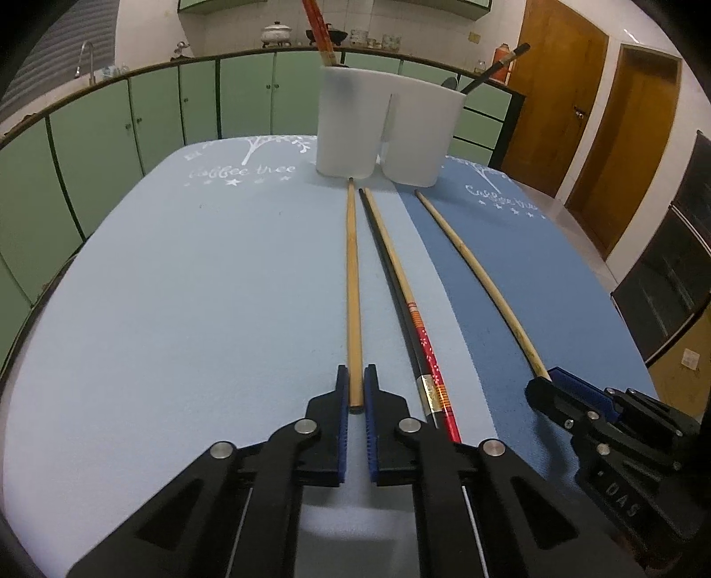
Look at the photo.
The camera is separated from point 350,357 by 13.5 centimeters.
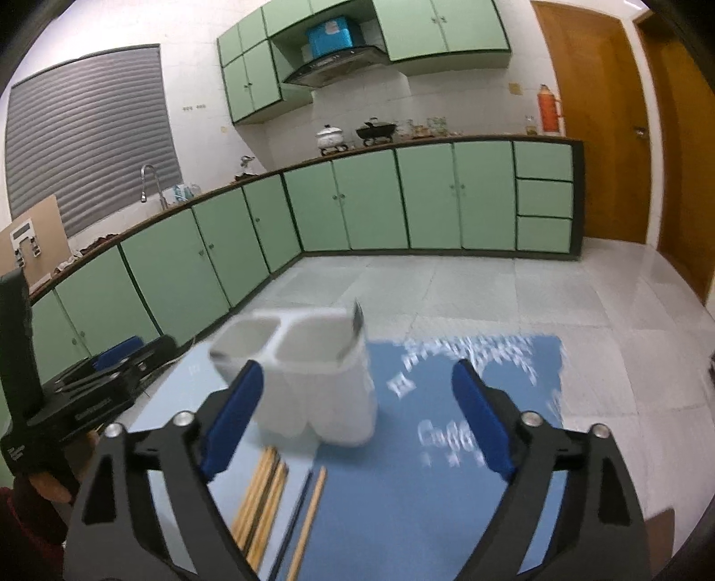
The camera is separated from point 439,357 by 32.9 centimeters.
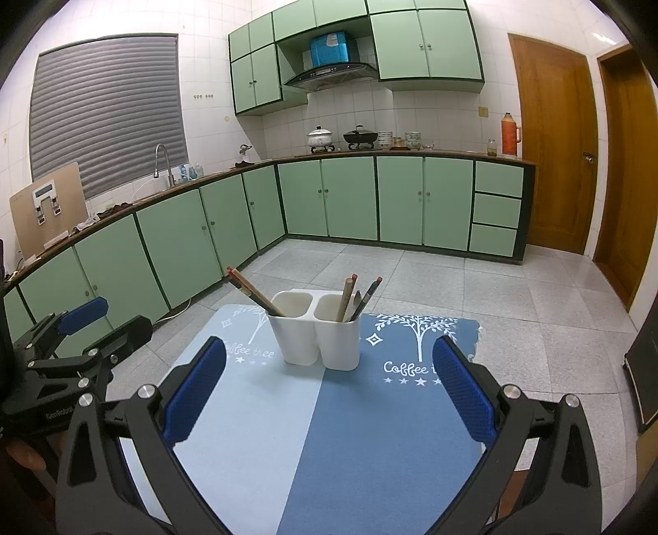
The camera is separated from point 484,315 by 118.1 centimeters.
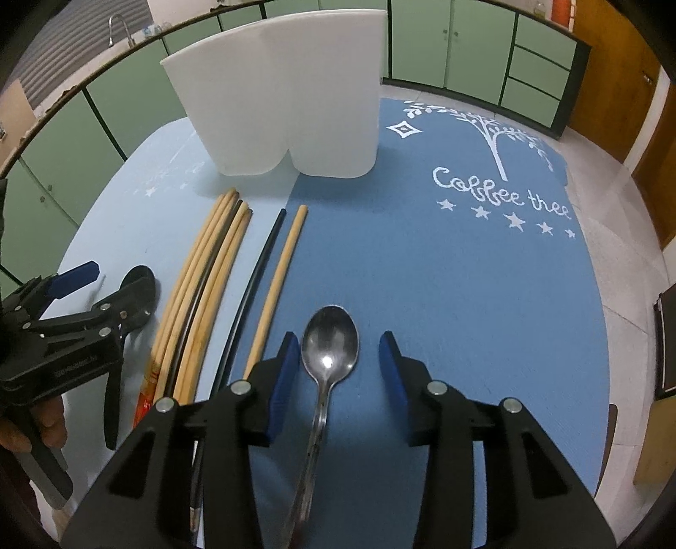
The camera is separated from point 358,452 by 10.1 centimeters.
